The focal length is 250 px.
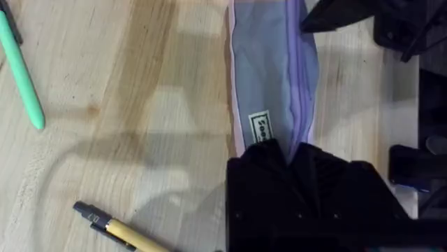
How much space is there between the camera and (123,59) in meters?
0.251

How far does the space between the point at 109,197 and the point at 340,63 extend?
0.946ft

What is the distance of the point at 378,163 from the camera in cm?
29.1

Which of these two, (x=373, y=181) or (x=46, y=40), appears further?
(x=46, y=40)

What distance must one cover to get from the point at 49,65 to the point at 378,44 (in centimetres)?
36.9

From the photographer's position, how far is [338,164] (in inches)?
5.64

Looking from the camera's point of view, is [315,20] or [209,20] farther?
[209,20]

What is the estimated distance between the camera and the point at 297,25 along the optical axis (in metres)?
0.180

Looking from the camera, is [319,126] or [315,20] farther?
[319,126]

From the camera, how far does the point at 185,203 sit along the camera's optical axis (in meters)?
0.241

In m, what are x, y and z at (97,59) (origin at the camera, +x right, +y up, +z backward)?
(-0.120, 0.067, -0.246)

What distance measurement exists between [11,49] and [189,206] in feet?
0.695

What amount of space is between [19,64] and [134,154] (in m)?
0.127

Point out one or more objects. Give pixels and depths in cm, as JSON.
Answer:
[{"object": "yellow pen", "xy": [123, 233], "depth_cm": 21.8}]

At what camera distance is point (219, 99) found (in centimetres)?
26.5

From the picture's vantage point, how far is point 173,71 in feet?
0.852

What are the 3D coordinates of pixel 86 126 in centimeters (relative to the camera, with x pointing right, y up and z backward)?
(-12.4, 0.2, -23.4)

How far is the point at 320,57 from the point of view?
0.299 m
